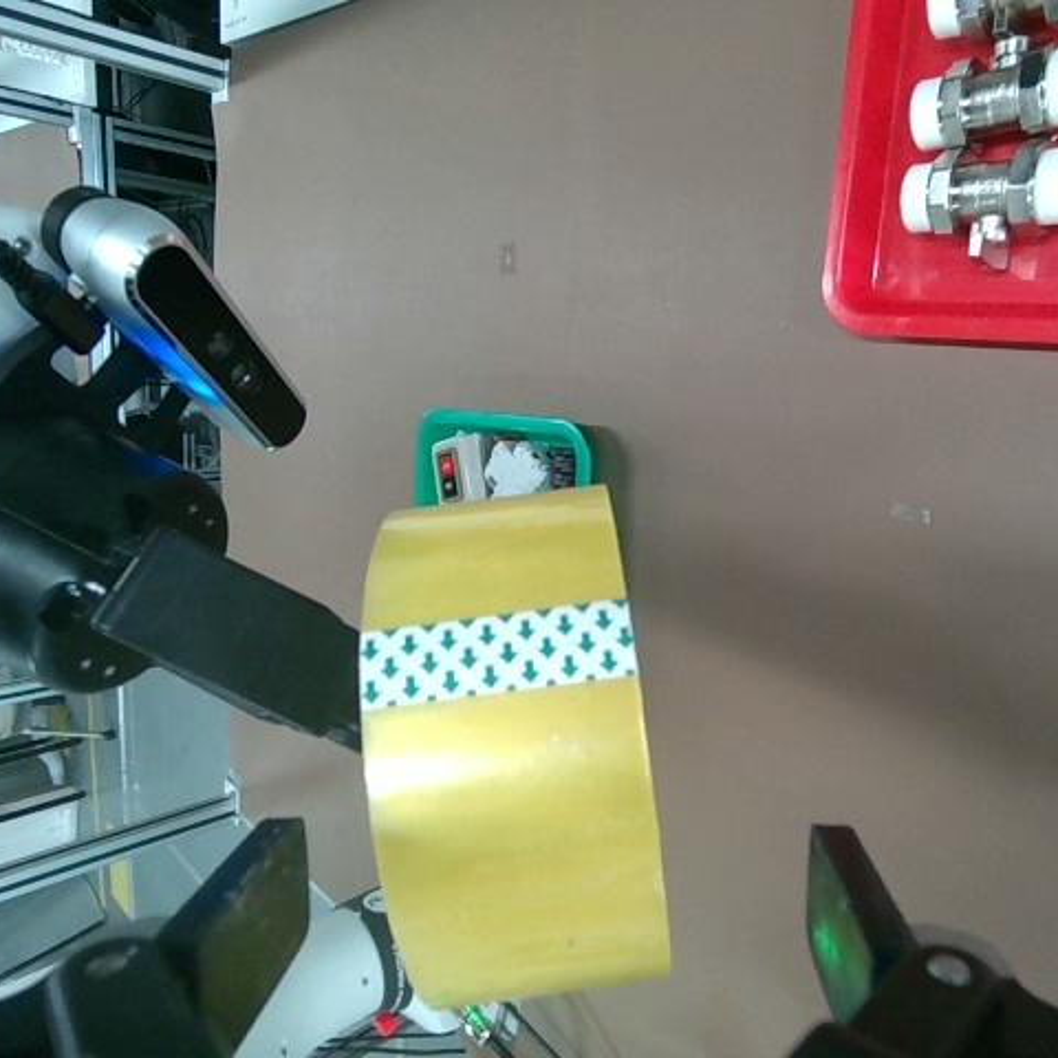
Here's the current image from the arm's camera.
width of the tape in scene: 5 cm
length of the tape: 10 cm
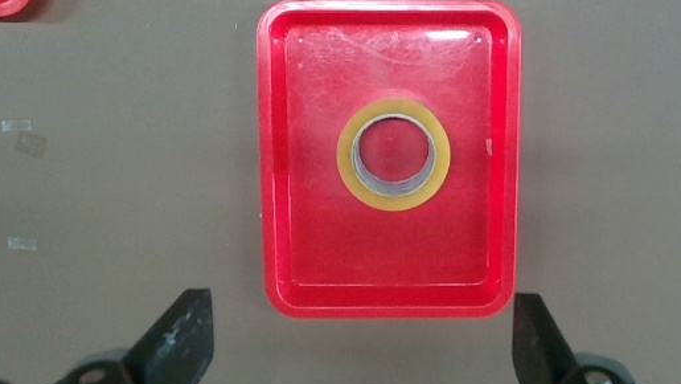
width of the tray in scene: 27 cm
